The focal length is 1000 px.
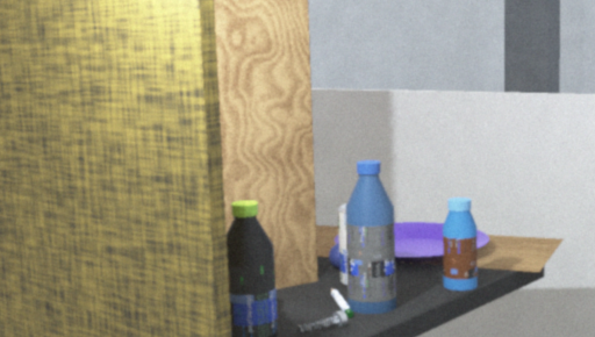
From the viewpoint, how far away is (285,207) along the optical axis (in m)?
1.376

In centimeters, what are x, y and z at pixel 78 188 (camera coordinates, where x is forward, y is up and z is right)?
(107.4, -2.2, -23.9)

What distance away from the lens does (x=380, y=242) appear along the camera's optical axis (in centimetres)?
124.5

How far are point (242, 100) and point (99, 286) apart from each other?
0.360 m

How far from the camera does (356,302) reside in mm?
1265

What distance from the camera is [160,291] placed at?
1.008 m

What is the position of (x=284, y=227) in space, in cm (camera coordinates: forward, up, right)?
(137.9, -8.1, -1.8)

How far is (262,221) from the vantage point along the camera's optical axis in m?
1.359

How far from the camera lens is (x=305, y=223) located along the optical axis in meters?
1.396

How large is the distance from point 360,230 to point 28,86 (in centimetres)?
43.9

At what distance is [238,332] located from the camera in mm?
1129

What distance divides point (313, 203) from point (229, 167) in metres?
0.145

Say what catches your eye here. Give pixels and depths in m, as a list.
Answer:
- bolt (335, 321): 1.200 m
- bottle (251, 281): 1.118 m

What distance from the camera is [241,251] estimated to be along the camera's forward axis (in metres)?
1.113
